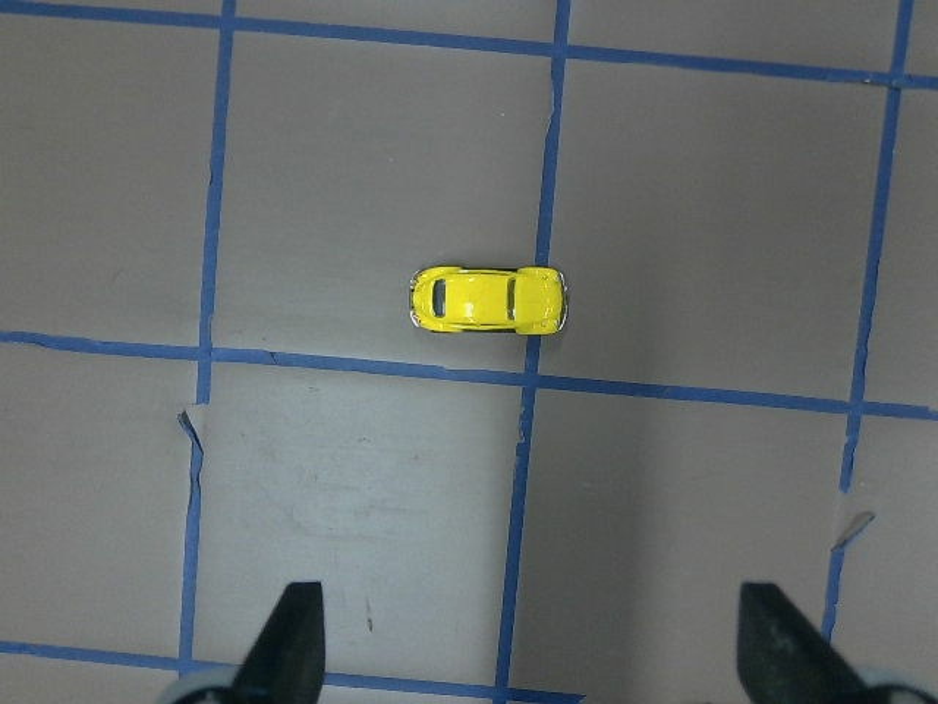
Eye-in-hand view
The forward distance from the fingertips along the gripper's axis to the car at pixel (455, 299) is 31.7 cm.
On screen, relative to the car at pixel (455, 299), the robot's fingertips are lower.
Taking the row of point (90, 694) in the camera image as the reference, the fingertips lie above it.
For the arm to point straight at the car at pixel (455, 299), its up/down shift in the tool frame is 6.2 cm up.
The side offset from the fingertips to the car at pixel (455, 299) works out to 2.5 cm left.
